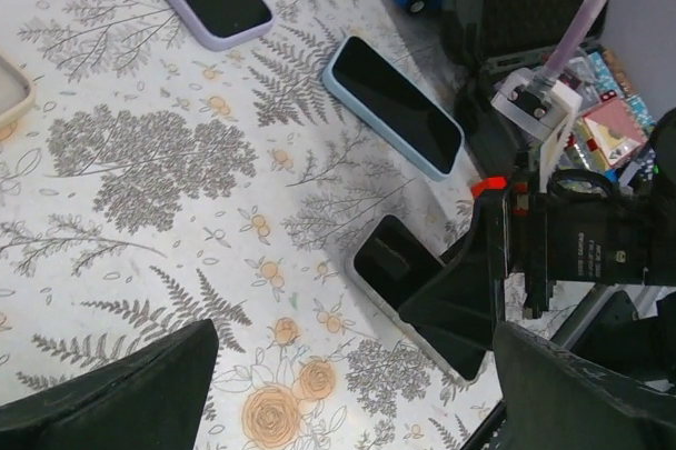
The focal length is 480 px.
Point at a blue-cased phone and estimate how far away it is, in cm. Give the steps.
Location: (397, 106)
Opposite edges: (332, 53), (455, 161)
Size in pixels = sqrt((455 - 332)^2 + (161 - 53)^2) = 164 px
Actual size: about 15.2 cm
Distance = focal length * actual size / size in pixels = 480 * 15.2 / 164 = 44.5 cm
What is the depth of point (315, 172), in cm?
38.2
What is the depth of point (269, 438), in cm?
29.9
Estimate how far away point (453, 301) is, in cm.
31.7
